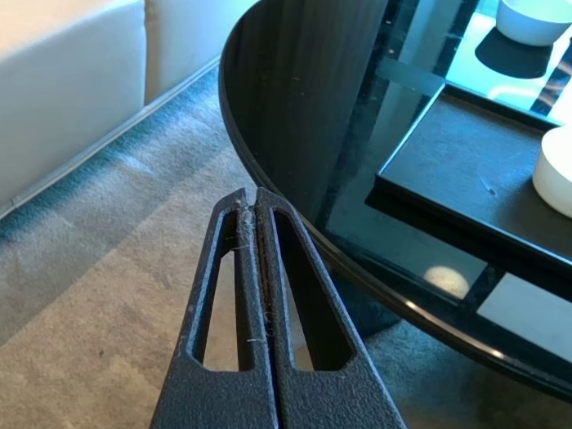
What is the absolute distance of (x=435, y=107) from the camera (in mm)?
722

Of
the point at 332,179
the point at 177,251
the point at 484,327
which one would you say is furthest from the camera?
the point at 177,251

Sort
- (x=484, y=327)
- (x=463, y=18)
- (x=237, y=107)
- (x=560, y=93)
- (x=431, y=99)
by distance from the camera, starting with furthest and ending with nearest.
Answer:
(x=463, y=18) > (x=560, y=93) > (x=431, y=99) > (x=237, y=107) > (x=484, y=327)

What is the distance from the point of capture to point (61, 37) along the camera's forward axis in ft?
2.640

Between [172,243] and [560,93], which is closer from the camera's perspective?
[560,93]

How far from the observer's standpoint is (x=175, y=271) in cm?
101.8

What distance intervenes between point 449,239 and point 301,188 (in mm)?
154

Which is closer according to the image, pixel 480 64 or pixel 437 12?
pixel 480 64

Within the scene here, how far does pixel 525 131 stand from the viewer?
2.323 ft

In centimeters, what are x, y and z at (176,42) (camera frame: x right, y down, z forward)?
(-23.5, -36.4, 112.6)

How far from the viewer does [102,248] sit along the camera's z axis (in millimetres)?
1028

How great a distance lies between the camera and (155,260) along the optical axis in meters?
1.030

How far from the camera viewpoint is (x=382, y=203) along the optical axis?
1.895 ft

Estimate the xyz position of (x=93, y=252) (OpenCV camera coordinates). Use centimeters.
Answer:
(-38.2, 7.5, 101.7)

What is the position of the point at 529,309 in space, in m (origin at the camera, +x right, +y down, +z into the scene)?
(0.211, 0.085, 0.505)

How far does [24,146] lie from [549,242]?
2.485ft

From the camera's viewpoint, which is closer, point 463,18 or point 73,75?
point 73,75

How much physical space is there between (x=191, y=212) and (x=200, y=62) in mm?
383

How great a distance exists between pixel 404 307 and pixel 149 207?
769 mm

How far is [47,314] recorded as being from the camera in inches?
35.30

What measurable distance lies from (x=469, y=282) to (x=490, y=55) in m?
0.488

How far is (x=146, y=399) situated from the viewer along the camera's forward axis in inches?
32.08

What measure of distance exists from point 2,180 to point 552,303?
78.7 cm
